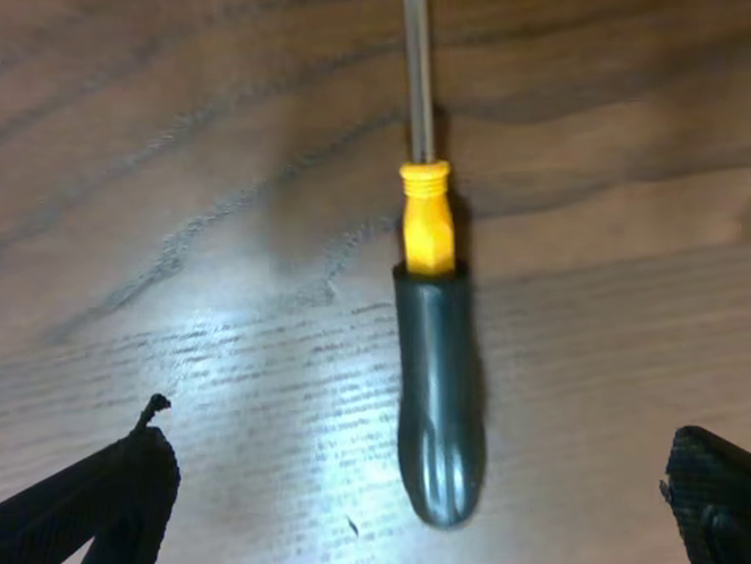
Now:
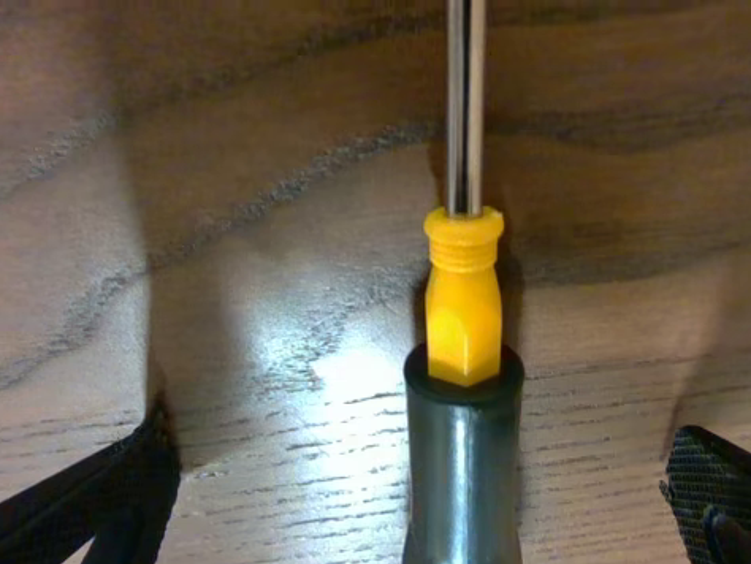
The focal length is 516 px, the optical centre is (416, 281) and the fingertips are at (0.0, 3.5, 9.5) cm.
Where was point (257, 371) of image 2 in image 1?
[289, 291]
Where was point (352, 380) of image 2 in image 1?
[357, 295]
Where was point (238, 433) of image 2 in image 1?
[276, 339]
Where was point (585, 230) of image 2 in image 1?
[507, 177]
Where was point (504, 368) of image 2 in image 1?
[458, 265]
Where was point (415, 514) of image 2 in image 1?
[405, 384]
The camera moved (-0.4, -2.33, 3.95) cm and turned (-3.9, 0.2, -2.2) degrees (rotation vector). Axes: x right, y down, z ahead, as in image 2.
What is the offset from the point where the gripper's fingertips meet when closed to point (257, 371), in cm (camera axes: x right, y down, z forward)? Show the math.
Same point in image 1: (289, 291)
Lens distortion: small
Corrected for the turn = (289, 291) rotated by (3.9, -0.2, 2.2) degrees = (287, 251)
Shift in y = 251 − 371 = -120 px
Pixels from centre = 251 − 281 = -30 px
Depth = (focal length × move down − pixels from centre × move ahead) / shift = (516 × (-2.33) − (-30) × 3.95) / (-120) = (-1202.28 − (-118.5)) / (-120) = -1083.78 / (-120) = 9.0 cm
Right of the camera = (x − centre x) × depth / focal length = (257 − 416) × 9.0 / 516 = -2.8 cm
Down from the camera = (y − centre y) × depth / focal length = (371 − 281) × 9.0 / 516 = 1.6 cm
From the fingertips = (right, down, depth) − fingertips = (-2.8, 1.6, 9.0) − (0.0, 3.5, 9.5) = (-2.8, -1.9, -0.5) cm
Between the fingers? no
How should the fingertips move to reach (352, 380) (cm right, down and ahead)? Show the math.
Same point in image 1: (357, 295)
Lens distortion: small
Corrected for the turn = (357, 295) rotated by (3.9, -0.2, 2.2) degrees = (355, 258)
Shift in y = 258 − 380 = -122 px
Pixels from centre = 258 − 281 = -23 px
Depth = (focal length × move down − pixels from centre × move ahead) / shift = (516 × (-2.33) − (-23) × 3.95) / (-122) = (-1202.28 − (-90.85)) / (-122) = -1111.43 / (-122) = 9.1 cm
Right of the camera = (x − centre x) × depth / focal length = (352 − 416) × 9.1 / 516 = -1.1 cm
Down from the camera = (y − centre y) × depth / focal length = (380 − 281) × 9.1 / 516 = 1.7 cm
From the fingertips = (right, down, depth) − fingertips = (-1.1, 1.7, 9.1) − (0.0, 3.5, 9.5) = (-1.1, -1.8, -0.4) cm
Between the fingers? maybe
